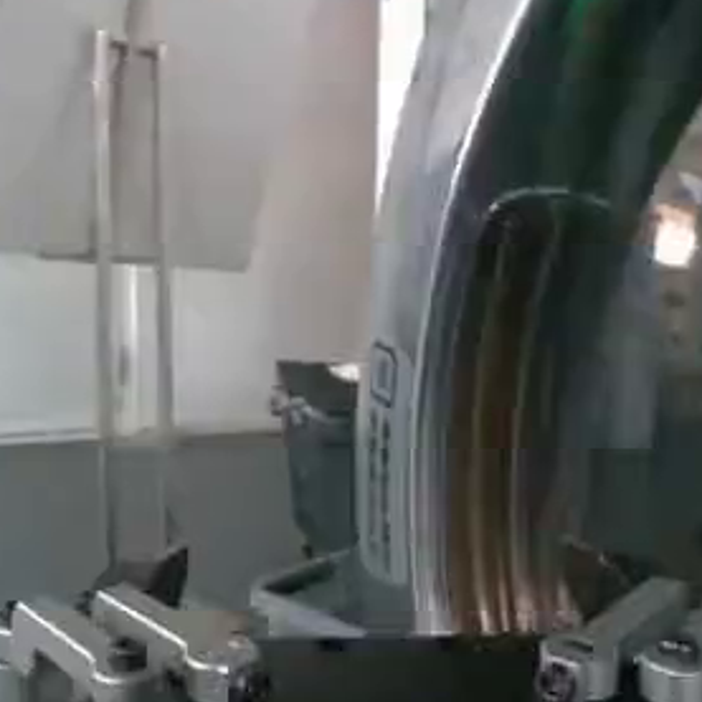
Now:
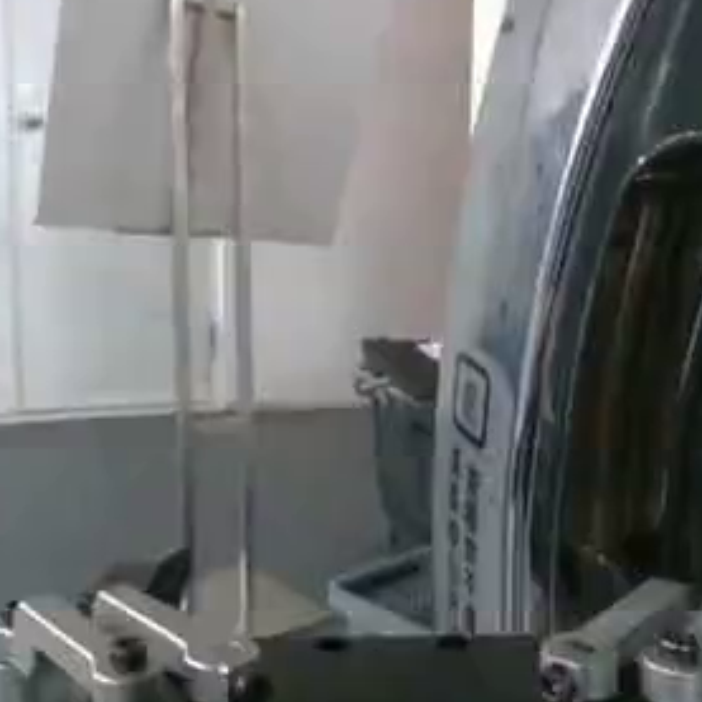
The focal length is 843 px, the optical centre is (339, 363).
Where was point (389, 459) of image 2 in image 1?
[303, 475]
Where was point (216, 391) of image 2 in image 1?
[127, 416]
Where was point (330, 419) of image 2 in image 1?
[237, 445]
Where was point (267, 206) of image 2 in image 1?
[186, 234]
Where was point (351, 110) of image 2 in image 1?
[266, 144]
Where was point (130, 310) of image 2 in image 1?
[41, 335]
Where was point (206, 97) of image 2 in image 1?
[129, 130]
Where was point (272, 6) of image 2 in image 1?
[192, 46]
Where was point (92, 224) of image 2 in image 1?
[16, 249]
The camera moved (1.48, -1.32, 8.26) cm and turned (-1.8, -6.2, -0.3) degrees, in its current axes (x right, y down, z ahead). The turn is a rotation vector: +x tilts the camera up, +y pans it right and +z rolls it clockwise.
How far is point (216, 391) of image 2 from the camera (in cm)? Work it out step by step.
In image 1: (127, 416)
Lens distortion: small
Corrected for the turn = (127, 416) rotated by (1.8, 6.2, 0.3) degrees = (222, 388)
Disparity in x = 222 - 216 = 6 px, too small to triangulate
Estimated depth ~ 331.1 cm
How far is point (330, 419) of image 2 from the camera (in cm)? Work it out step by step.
In image 1: (237, 445)
Lens distortion: small
Corrected for the turn = (237, 445) rotated by (1.8, 6.2, 0.3) degrees = (329, 418)
Disparity in x = 329 - 330 = -1 px, too small to triangulate
Estimated depth ~ 335.6 cm
